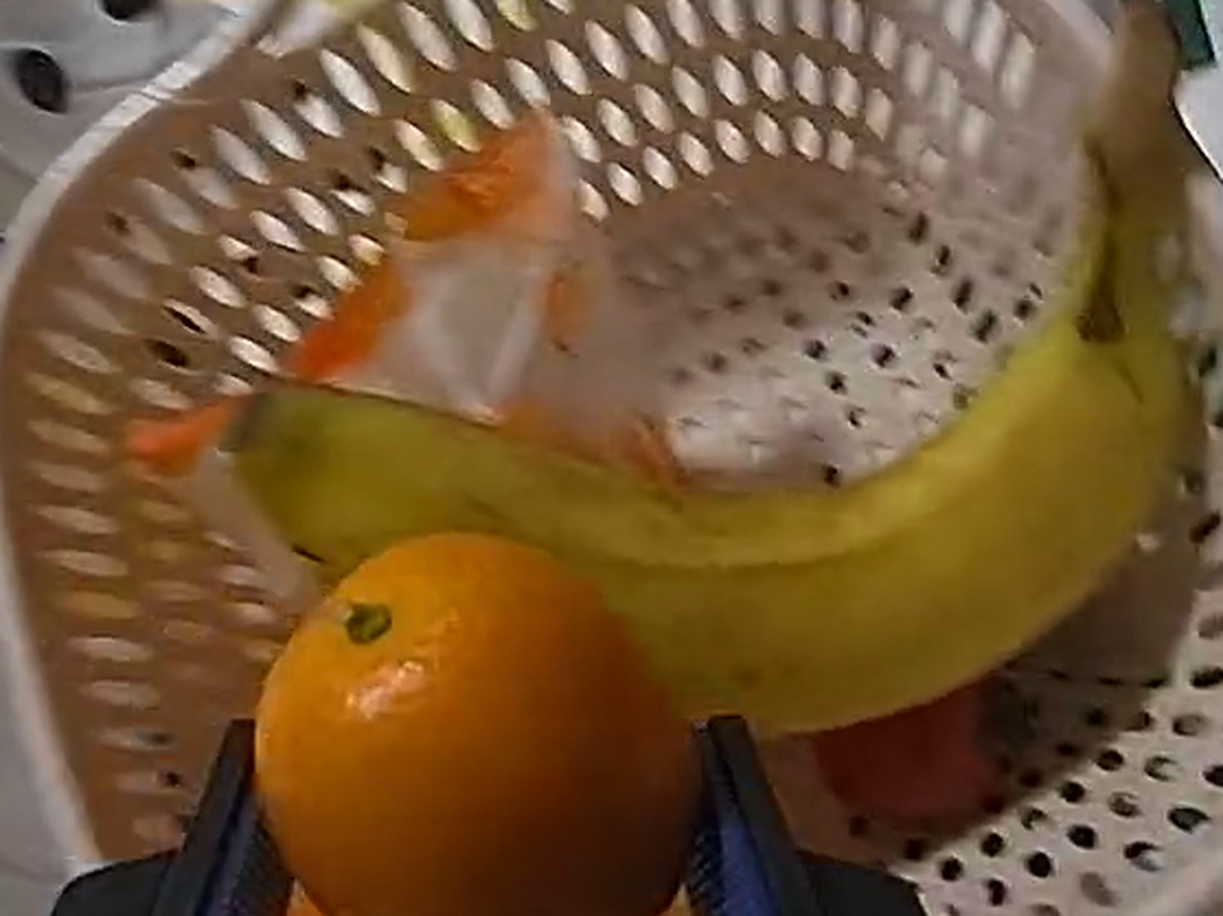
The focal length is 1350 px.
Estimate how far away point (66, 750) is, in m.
0.172
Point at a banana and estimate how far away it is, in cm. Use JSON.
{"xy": [796, 612], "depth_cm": 16.2}
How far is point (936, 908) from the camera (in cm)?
16.4
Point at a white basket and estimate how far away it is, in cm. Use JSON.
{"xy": [820, 77], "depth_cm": 20.6}
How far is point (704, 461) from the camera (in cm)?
21.7
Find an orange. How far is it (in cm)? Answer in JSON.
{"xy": [467, 741], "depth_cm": 9.5}
